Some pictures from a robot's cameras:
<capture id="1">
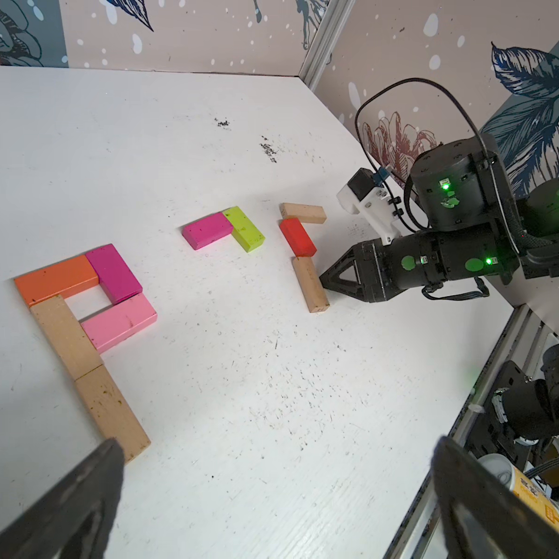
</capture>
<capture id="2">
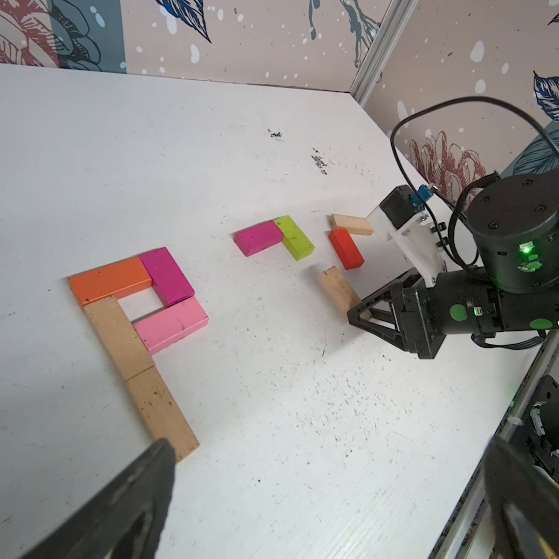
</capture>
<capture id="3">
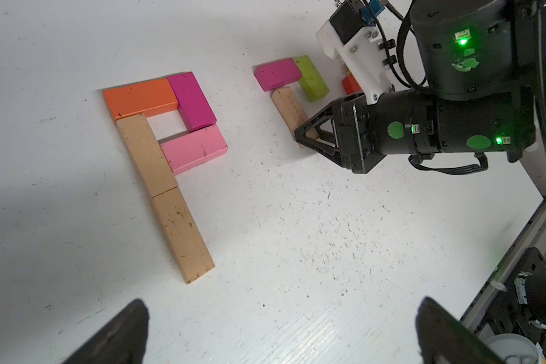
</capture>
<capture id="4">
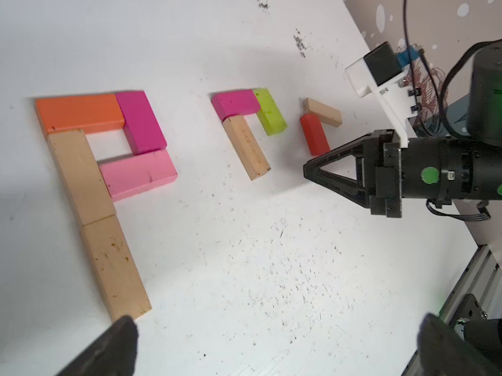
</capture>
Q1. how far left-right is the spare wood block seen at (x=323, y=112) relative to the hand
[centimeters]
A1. right: 7.8 centimetres

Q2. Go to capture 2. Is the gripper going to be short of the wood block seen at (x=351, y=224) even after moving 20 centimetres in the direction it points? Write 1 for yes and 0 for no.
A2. 1

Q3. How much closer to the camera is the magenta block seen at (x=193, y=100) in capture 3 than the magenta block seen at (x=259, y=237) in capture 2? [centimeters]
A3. 11.6 centimetres

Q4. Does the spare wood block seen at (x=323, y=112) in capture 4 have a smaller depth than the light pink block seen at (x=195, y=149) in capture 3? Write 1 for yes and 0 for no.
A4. 0

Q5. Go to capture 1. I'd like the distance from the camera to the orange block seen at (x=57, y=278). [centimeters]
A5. 29.2 centimetres

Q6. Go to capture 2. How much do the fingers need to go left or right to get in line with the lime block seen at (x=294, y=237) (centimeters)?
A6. left: 4.4 centimetres

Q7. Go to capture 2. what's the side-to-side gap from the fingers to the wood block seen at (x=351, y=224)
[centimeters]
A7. right: 3.9 centimetres

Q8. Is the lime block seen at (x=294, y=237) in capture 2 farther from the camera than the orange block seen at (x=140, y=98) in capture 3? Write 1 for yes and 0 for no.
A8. 1

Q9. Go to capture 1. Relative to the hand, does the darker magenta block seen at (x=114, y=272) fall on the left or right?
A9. left

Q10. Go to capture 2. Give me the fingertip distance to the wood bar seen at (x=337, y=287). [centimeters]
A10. 30.7 centimetres

